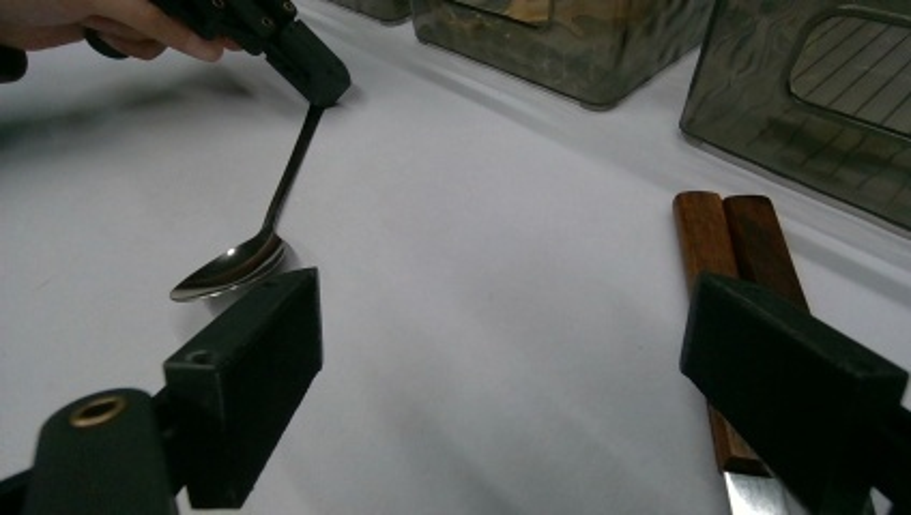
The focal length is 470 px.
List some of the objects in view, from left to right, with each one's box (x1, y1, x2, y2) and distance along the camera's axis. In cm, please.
- gray transparent plastic bin: [413, 0, 711, 109], 20.9 cm
- wooden handled knife: [673, 191, 789, 515], 15.3 cm
- gray transparent plastic bin: [681, 0, 911, 234], 15.5 cm
- wooden handled knife: [724, 195, 810, 311], 14.8 cm

